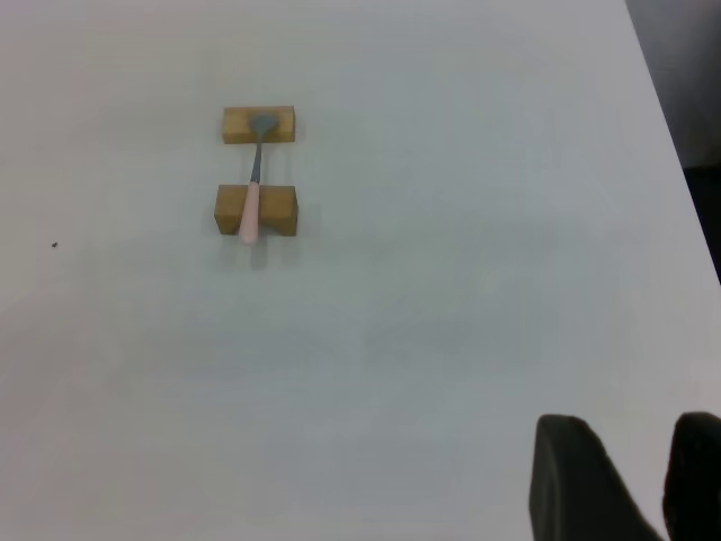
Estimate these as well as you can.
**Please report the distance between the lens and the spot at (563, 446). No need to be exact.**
0.11 metres

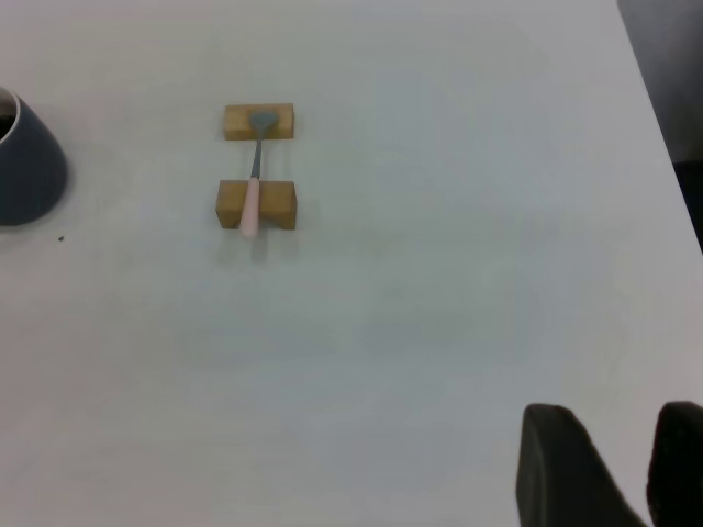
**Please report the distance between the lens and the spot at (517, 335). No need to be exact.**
0.49 metres

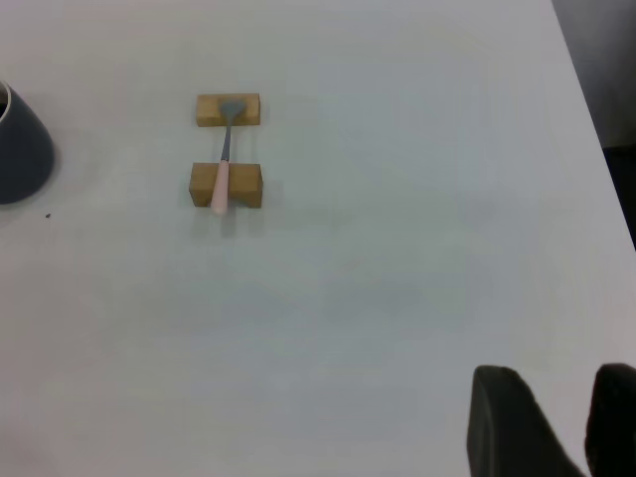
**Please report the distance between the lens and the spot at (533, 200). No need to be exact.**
0.54 metres

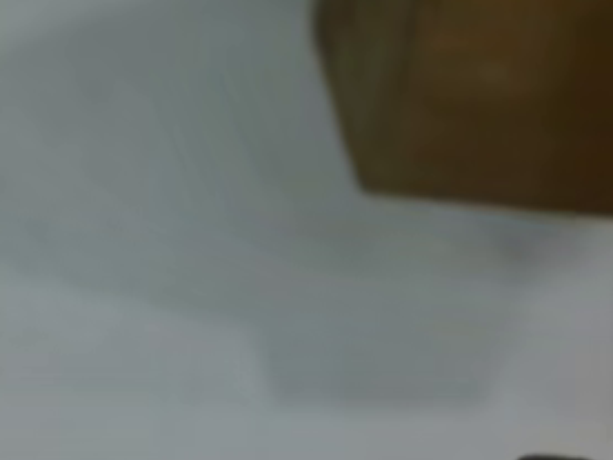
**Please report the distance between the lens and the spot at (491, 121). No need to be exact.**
0.11 metres

